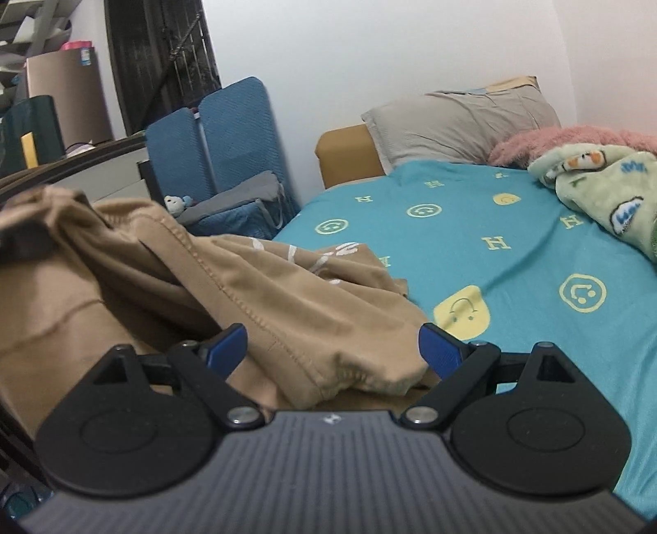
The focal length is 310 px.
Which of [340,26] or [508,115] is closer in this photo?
[508,115]

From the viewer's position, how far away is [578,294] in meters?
0.299

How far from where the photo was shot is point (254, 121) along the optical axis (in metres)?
1.303

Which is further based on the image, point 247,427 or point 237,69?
point 237,69

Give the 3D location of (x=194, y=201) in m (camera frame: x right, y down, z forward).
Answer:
(-0.735, -0.307, 1.480)

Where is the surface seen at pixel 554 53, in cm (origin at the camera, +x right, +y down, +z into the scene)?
(80.3, -75.4, 69.9)

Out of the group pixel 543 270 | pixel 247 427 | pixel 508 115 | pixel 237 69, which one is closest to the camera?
pixel 247 427

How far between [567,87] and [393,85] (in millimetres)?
691

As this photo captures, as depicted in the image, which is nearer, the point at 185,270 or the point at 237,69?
the point at 185,270

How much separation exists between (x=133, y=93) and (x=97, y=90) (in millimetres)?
333

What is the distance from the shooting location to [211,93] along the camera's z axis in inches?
55.41

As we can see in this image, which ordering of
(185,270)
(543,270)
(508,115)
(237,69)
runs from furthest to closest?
1. (237,69)
2. (508,115)
3. (543,270)
4. (185,270)

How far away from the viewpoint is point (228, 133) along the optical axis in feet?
4.446

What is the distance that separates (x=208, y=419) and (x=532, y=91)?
46.00 inches

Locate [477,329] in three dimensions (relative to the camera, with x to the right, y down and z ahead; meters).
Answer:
(0.159, 0.077, 0.308)

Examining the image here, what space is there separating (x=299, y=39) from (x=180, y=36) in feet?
3.076

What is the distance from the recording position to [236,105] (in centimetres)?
129.2

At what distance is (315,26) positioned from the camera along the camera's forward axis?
1006 millimetres

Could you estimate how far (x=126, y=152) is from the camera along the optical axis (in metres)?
0.655

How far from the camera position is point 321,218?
790 millimetres

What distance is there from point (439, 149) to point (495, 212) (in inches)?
14.97

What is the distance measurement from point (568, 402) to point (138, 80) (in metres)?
2.472

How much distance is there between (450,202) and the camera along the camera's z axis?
0.671 m
